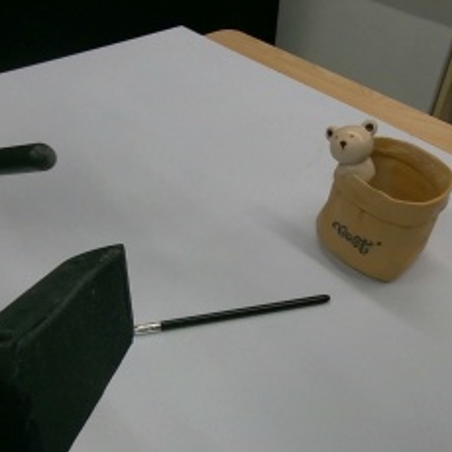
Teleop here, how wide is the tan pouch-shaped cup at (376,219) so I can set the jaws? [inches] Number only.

2.9

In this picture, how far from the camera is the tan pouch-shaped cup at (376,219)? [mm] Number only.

275

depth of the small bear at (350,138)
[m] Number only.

0.264

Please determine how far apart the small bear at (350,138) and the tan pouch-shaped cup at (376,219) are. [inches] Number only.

2.1

